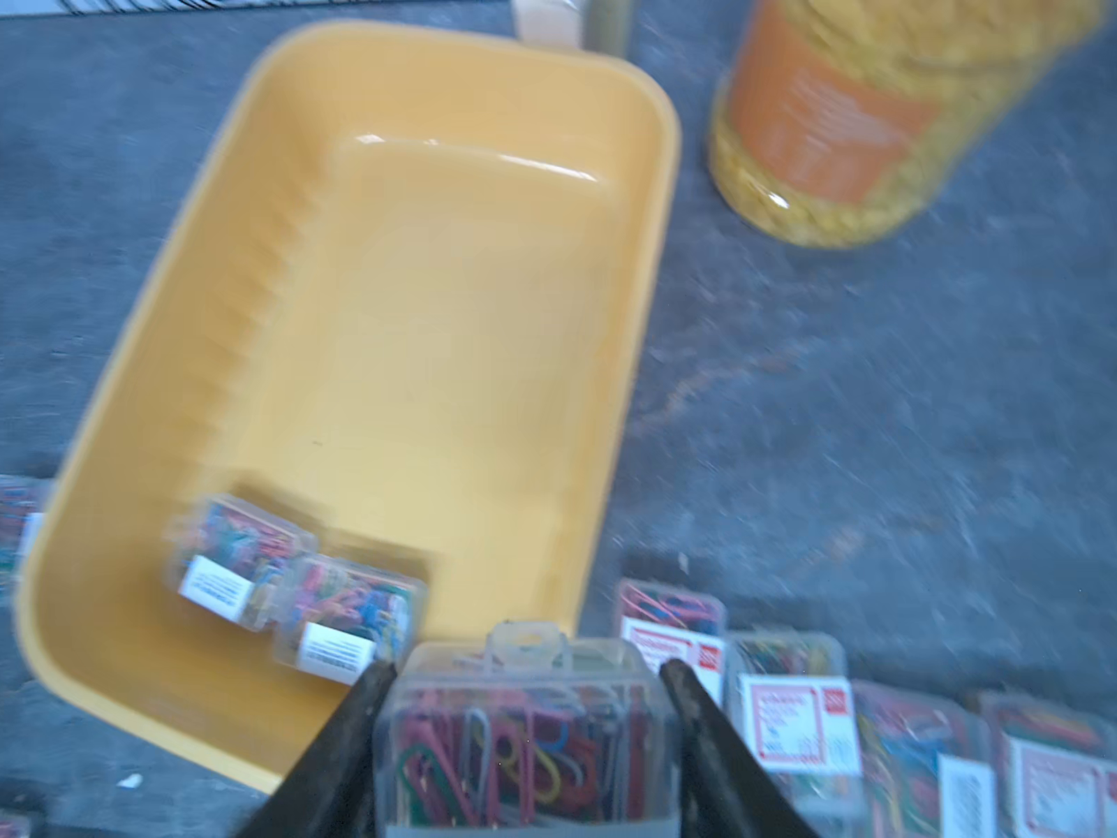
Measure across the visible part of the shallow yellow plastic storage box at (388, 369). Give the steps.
True size ≈ 35.2 cm
Endpoints: (231, 778), (514, 42)
Size in pixels = √((514 - 231)² + (778 - 42)²) = 789 px
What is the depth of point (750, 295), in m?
0.288
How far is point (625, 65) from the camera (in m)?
0.247
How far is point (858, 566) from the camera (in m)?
0.248
